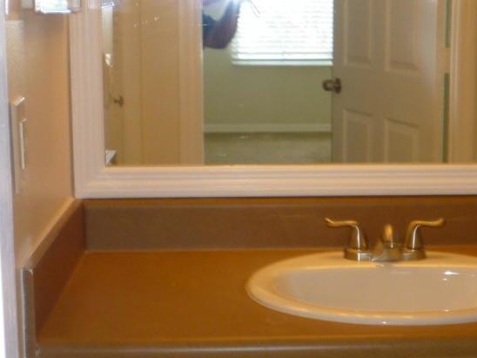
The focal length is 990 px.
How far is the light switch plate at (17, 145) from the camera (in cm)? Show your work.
Endpoints: (17, 97), (18, 193)
Actual span ≈ 13.4 cm
Span in the image = sqrt((18 - 17)^2 + (193 - 97)^2) = 96 px
Depth = focal length * actual span / span in the image = 990 * 13.4 / 96 = 138.2 cm
